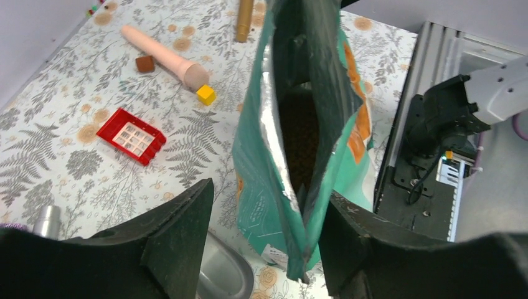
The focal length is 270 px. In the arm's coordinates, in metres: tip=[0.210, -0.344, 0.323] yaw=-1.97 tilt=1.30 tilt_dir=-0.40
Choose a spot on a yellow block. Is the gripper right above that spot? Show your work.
Yellow block: pixel (206, 94)
Spot straight below the gripper: (261, 185)
Gap right in the image ≈ -0.106 m
Gap up in the image ≈ 0.261 m
Image right, in the arm's axes = (cos(yaw), sin(yaw)) = (cos(-1.97), sin(-1.97)) = (-0.389, -0.921)
Image up, in the arm's axes = (-sin(yaw), cos(yaw)) = (0.921, -0.389)
Move = gap right × image right + gap up × image up = -0.106 × (-0.389, -0.921) + 0.261 × (0.921, -0.389) = (0.282, -0.004) m
Goal = tip + move = (0.210, -0.344) + (0.282, -0.004) = (0.492, -0.348) m
Distance to move = √(0.282² + (-0.004)²) = 0.282 m
Lined up (within 0.02 m)? 0.282 ≥ 0.02, so no
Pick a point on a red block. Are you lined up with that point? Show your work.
Red block: pixel (131, 136)
Spot straight below the gripper: (261, 185)
Gap right in the image ≈ -0.244 m
Gap up in the image ≈ 0.185 m
Image right, in the arm's axes = (cos(yaw), sin(yaw)) = (cos(-1.97), sin(-1.97)) = (-0.389, -0.921)
Image up, in the arm's axes = (-sin(yaw), cos(yaw)) = (0.921, -0.389)
Move = gap right × image right + gap up × image up = -0.244 × (-0.389, -0.921) + 0.185 × (0.921, -0.389) = (0.265, 0.153) m
Goal = tip + move = (0.210, -0.344) + (0.265, 0.153) = (0.475, -0.191) m
Distance to move = √(0.265² + 0.153²) = 0.306 m
Lined up (within 0.02 m)? 0.306 ≥ 0.02, so no
